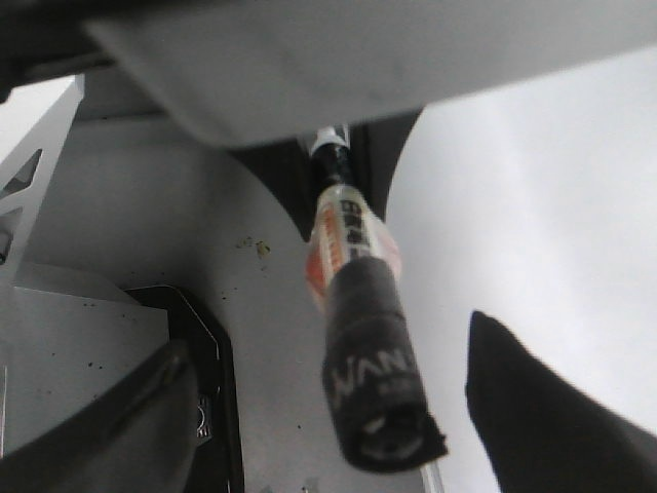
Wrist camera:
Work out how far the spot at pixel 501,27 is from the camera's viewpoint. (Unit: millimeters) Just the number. 60
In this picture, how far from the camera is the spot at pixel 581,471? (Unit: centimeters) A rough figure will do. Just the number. 7
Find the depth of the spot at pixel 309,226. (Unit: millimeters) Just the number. 177
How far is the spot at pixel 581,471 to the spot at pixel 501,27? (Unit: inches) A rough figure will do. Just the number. 2
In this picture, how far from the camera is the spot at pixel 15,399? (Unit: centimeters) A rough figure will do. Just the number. 52
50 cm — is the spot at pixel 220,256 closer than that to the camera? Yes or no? no
